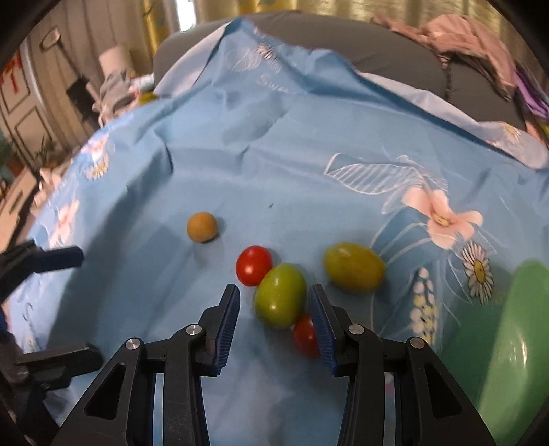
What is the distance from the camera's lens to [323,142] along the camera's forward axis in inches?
9.08

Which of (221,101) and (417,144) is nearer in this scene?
(417,144)

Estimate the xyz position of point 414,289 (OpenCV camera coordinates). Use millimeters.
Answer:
(94, 36, 115)

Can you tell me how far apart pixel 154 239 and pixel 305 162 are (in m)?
0.16

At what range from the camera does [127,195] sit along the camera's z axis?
0.594 ft

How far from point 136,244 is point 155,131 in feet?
0.65

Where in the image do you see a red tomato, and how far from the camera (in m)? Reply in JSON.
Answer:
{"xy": [254, 265], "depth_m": 0.144}

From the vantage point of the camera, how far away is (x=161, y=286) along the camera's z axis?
156mm

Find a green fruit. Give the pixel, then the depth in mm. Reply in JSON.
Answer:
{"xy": [279, 294], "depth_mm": 123}

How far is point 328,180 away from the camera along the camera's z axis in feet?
0.62

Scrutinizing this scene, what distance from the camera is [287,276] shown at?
0.427ft

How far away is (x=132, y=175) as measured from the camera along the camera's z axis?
0.632 feet

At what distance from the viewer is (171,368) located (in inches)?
2.10

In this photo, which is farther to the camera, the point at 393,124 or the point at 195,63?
the point at 195,63

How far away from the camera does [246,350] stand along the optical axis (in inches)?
5.06

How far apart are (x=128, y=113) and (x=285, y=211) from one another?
0.50 metres

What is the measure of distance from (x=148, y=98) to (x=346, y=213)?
661mm

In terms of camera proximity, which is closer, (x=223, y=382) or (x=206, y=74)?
(x=223, y=382)

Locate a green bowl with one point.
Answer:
(515, 326)

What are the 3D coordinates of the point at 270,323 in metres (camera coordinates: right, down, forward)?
(-0.002, 0.054, 0.123)

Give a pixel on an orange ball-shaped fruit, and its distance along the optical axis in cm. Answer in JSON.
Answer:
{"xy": [202, 227], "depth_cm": 16.5}
